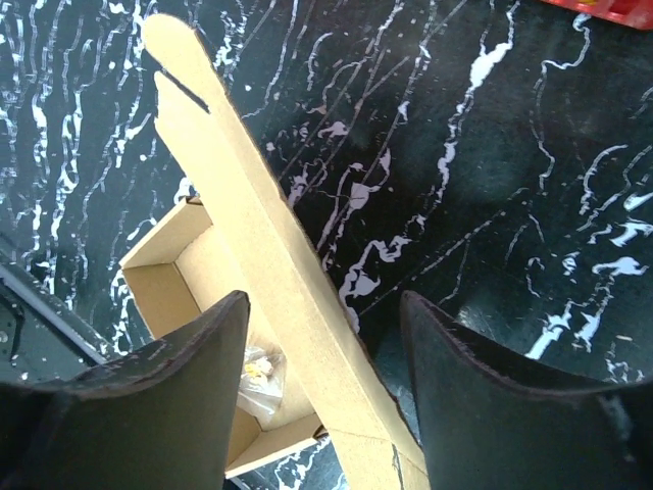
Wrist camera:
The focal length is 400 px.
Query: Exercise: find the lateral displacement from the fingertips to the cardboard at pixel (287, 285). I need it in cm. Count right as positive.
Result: -1.9
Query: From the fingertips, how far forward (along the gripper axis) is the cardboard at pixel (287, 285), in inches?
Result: 1.1
